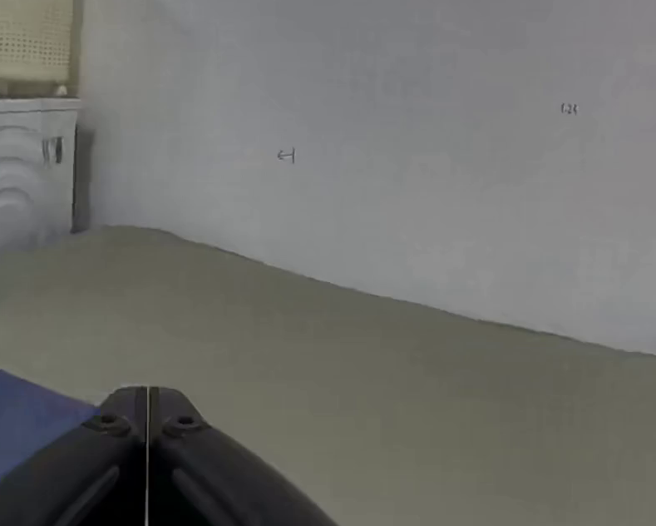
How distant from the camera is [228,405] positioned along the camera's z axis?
59.8cm

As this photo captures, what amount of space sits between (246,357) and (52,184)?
80.0 centimetres

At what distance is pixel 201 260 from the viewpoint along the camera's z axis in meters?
1.090

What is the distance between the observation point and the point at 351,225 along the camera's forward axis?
113.9 cm

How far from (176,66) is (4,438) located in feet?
3.456

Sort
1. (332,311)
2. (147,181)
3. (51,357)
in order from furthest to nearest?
(147,181) → (332,311) → (51,357)

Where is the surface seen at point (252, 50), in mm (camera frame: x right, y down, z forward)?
(-167, -526, 1090)

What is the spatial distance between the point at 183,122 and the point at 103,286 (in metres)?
0.560

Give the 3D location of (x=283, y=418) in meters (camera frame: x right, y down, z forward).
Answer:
(-0.047, 0.201, 0.602)

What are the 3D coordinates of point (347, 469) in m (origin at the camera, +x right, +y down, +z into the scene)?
(0.037, 0.238, 0.533)

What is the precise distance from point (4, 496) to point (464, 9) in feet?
3.682

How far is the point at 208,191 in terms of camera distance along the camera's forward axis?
1.217m

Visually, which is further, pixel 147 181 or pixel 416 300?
pixel 147 181

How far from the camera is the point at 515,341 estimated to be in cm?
95.5

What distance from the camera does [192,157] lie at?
120.6cm

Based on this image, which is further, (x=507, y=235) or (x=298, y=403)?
(x=507, y=235)

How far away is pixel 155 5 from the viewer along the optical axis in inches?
43.88

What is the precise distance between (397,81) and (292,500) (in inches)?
41.82

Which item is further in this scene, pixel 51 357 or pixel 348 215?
pixel 348 215

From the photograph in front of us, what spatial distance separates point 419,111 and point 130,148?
2.666ft

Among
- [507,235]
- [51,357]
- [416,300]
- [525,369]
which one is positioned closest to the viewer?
[51,357]

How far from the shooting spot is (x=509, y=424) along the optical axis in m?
0.669

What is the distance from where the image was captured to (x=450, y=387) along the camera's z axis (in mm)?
751
